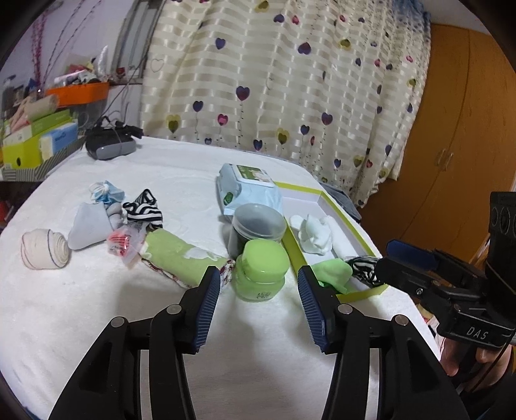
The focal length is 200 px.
**Question:** width of the green jar located at column 262, row 266?
**Answer:** about 54 mm

**Question:** Depth to the green jar located at column 262, row 266, please.
**Answer:** about 191 mm

**Question:** How far is the green cloth located at column 167, row 251 from me, looking through this camera?
**Answer:** about 197 mm

